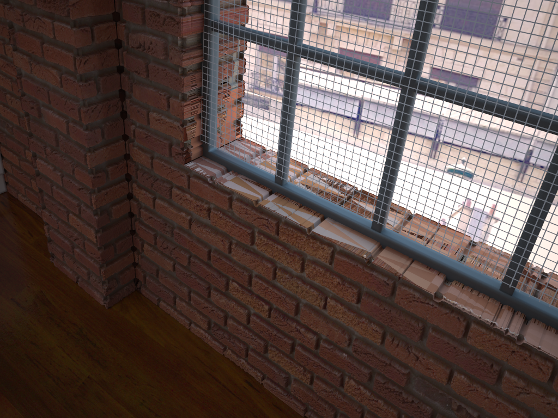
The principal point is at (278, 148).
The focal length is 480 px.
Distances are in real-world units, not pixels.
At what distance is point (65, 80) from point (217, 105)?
46cm

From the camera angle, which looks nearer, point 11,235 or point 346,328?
point 346,328

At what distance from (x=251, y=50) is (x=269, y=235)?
13.5ft

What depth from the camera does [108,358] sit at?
5.33 feet

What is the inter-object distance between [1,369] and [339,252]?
47.5 inches

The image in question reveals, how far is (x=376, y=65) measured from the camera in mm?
1010

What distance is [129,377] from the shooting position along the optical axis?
1568 mm

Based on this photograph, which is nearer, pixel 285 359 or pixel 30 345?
pixel 285 359

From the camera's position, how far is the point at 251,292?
1.47 metres

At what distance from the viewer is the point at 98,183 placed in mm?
1564

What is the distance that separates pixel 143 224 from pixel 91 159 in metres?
0.34

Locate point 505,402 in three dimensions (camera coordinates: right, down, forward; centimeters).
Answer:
(49, 55, 103)

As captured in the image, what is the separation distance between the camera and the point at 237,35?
1.25m

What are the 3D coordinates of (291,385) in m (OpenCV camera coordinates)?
(0.04, 0.73, 1.48)

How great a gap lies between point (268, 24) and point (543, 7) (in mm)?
2510

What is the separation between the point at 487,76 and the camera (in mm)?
4218

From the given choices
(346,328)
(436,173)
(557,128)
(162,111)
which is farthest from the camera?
(436,173)

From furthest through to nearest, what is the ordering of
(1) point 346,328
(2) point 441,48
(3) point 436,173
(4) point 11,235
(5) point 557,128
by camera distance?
(3) point 436,173
(2) point 441,48
(4) point 11,235
(1) point 346,328
(5) point 557,128

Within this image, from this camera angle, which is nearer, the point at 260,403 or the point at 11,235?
the point at 260,403

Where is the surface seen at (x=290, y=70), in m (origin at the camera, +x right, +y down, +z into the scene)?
(0.03, -0.19, 1.18)

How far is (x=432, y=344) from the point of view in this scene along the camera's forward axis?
1.09m

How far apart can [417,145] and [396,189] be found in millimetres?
571

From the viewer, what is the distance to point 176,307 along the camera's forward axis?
176 centimetres
